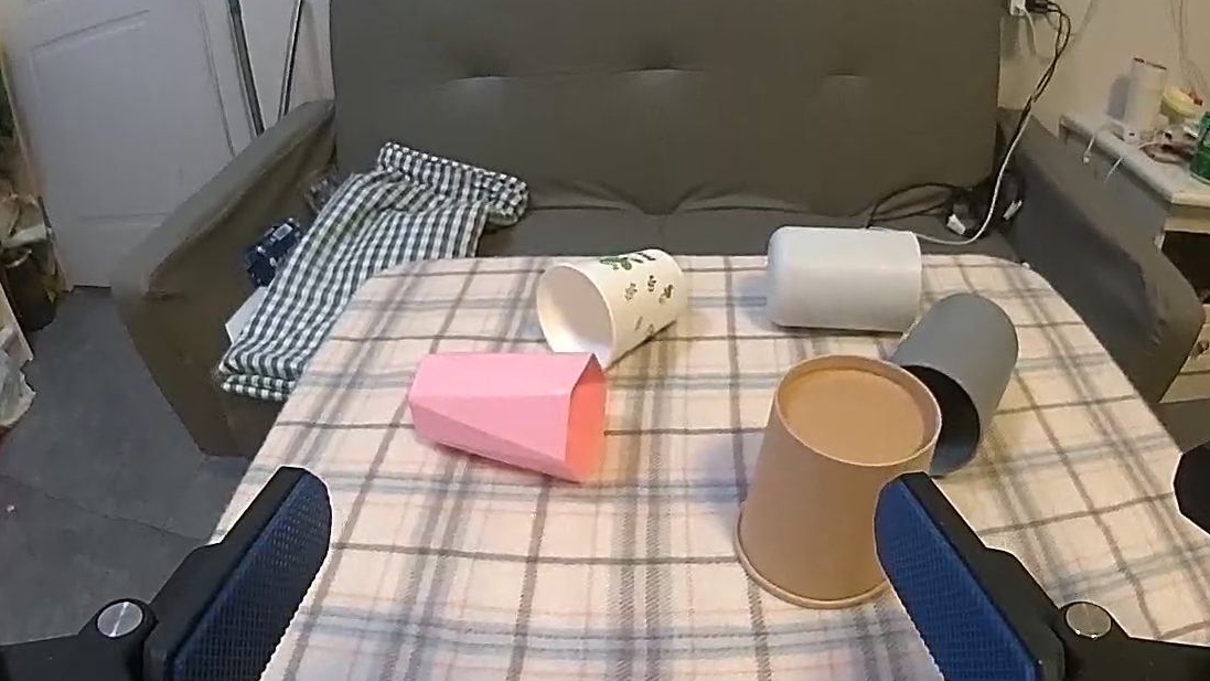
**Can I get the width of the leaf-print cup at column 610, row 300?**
About 6.5 cm.

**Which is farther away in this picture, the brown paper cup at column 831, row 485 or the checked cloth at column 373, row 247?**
The checked cloth.

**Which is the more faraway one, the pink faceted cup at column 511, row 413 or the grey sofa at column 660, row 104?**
The grey sofa.

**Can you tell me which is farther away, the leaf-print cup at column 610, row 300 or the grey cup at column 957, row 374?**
The leaf-print cup.

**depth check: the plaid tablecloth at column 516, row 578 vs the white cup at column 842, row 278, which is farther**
The white cup.

